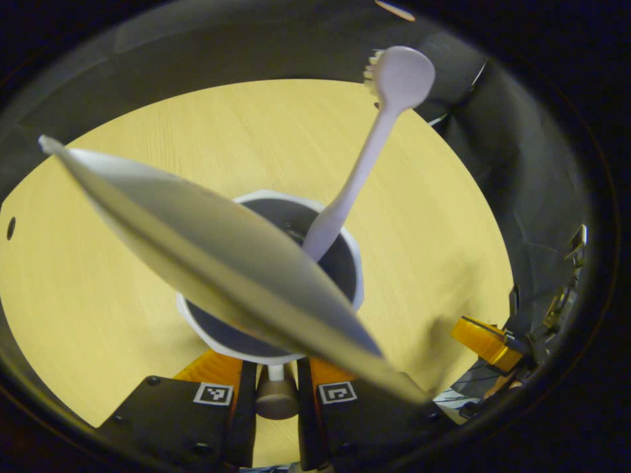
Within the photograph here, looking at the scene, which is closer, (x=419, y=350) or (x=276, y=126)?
(x=419, y=350)

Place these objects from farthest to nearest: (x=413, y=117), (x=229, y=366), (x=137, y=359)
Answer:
(x=413, y=117) > (x=137, y=359) > (x=229, y=366)

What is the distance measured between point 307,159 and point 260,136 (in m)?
0.089

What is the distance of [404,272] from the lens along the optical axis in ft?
0.930

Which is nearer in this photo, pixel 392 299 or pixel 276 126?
pixel 392 299

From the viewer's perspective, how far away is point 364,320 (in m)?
0.247

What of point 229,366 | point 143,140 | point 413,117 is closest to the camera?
point 229,366

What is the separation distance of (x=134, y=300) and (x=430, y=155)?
0.628m

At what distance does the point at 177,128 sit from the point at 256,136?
15.3 cm

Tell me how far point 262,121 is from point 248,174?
0.454 feet

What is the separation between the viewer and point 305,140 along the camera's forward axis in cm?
31.0

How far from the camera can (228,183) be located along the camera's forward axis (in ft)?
0.833

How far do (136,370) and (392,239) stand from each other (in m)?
0.421

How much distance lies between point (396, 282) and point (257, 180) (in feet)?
0.819

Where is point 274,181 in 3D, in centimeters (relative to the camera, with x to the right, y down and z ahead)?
(-5.4, -8.6, 27.2)

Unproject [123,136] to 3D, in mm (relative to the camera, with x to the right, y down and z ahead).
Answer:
(-358, -232, 228)

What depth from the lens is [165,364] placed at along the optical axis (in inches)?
6.20

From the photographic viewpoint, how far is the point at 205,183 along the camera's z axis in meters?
0.245

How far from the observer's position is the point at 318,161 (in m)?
0.302

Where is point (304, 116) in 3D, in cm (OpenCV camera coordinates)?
(-0.9, -25.5, 33.2)

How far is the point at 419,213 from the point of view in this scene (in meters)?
0.326

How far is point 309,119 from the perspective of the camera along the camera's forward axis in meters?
0.332

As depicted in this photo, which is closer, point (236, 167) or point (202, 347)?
point (202, 347)
